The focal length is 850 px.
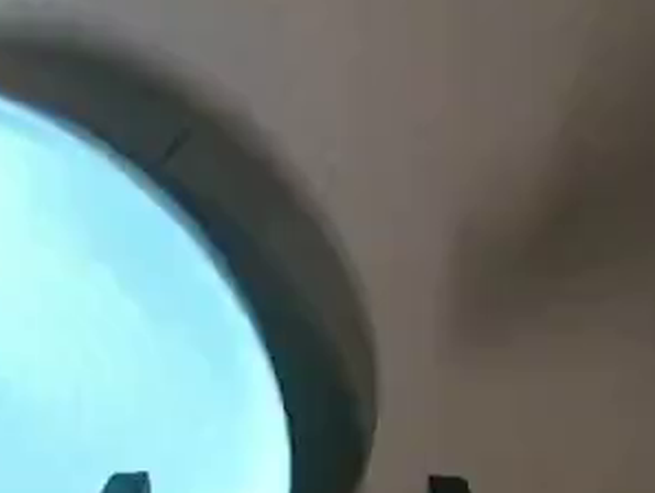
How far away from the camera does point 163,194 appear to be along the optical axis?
185 millimetres

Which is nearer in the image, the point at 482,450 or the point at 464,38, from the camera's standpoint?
the point at 464,38

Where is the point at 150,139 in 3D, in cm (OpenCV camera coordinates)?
(-4.0, -2.4, 19.4)

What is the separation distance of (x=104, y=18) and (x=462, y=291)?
0.100 m

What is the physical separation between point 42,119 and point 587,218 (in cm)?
11.8

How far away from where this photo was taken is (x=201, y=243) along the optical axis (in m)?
0.185

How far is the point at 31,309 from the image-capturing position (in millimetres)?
217

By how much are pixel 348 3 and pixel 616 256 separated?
0.080 m

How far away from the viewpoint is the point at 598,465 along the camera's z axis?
0.210 meters

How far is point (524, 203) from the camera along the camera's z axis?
7.26 inches

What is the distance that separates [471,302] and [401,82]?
5.4 centimetres

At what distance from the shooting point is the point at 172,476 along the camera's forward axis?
0.232 meters

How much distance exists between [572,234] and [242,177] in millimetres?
74

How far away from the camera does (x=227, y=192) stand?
0.644 ft

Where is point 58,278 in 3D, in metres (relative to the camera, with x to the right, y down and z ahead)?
(-0.066, 0.008, 0.212)

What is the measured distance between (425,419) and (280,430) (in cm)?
3.7

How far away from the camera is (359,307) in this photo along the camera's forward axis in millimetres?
203

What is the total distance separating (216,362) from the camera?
0.212 m

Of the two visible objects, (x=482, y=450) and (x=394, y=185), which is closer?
(x=394, y=185)

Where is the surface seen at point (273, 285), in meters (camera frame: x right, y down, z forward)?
(-0.013, 0.009, 0.205)

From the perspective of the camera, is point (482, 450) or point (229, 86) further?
point (482, 450)
